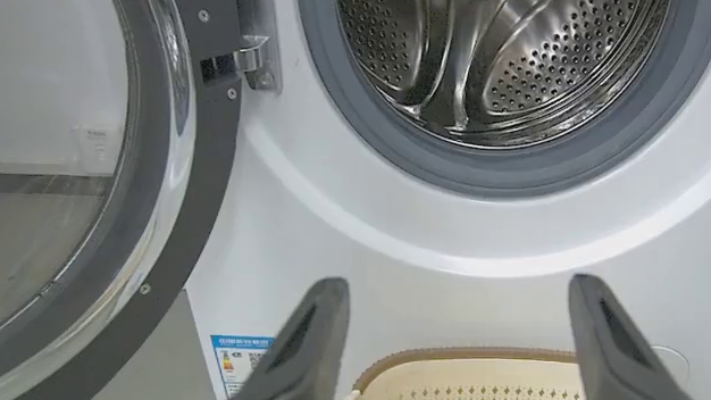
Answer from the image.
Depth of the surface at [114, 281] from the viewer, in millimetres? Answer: 325 mm
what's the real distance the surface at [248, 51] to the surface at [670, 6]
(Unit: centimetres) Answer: 34.1 cm
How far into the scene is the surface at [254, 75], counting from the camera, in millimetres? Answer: 493 mm
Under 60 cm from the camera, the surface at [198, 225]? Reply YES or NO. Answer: YES
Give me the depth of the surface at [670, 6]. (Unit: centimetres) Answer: 43.3 cm
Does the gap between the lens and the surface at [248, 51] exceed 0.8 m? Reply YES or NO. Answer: NO
